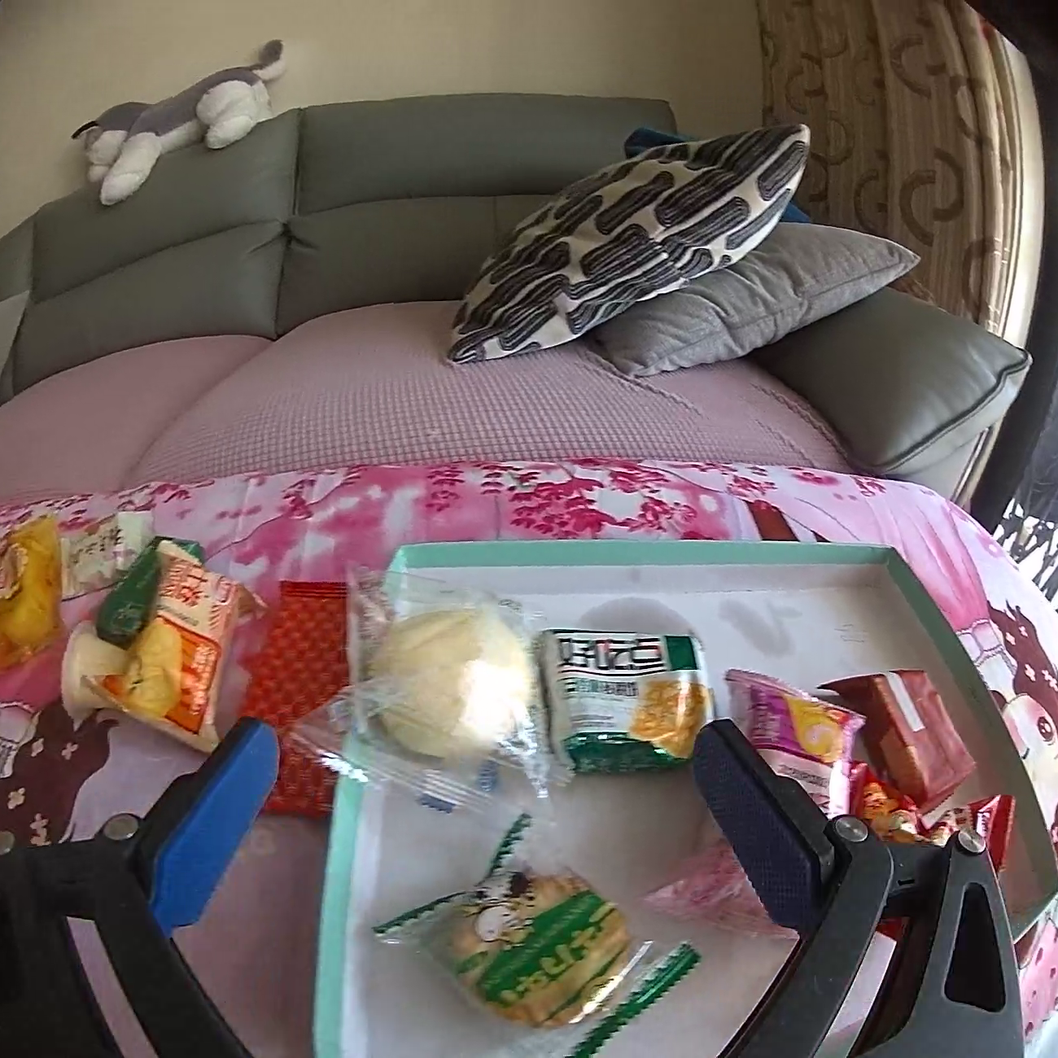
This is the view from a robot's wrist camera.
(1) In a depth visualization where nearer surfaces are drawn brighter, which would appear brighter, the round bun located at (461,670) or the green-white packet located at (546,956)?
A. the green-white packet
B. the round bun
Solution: A. the green-white packet
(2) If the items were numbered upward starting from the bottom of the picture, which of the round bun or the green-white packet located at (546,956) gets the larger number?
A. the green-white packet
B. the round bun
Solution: B. the round bun
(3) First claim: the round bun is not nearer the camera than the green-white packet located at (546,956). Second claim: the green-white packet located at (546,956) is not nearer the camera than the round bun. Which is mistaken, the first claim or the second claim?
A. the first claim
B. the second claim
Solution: B. the second claim
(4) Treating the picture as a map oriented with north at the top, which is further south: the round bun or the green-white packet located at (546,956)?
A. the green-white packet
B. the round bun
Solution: A. the green-white packet
